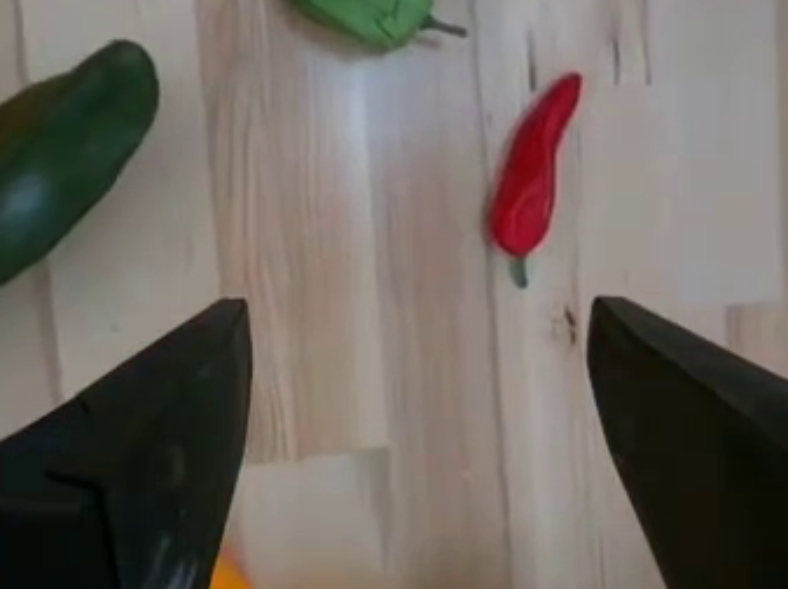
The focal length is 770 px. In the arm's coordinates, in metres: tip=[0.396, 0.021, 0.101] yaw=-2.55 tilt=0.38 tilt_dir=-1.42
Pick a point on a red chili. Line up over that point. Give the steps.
Red chili: at (534, 169)
Where the gripper would land: (324, 268)
Offset right in the picture ≈ 0.058 m
Offset up in the picture ≈ 0.027 m
Picture right, in the arm's axes = (cos(yaw), sin(yaw)) = (cos(-2.55), sin(-2.55)) = (-0.830, -0.558)
Picture up, in the arm's axes = (-sin(yaw), cos(yaw)) = (0.558, -0.830)
Move = offset right × picture right + offset up × picture up = 0.058 × (-0.830, -0.558) + 0.027 × (0.558, -0.830) = (-0.033, -0.055) m
Goal = tip + move = (0.396, 0.021) + (-0.033, -0.055) = (0.363, -0.034) m
Length of the move = √((-0.033)² + (-0.055)²) = 0.064 m
Lined up before the move (within 0.02 m)? 0.064 ≥ 0.02, so no
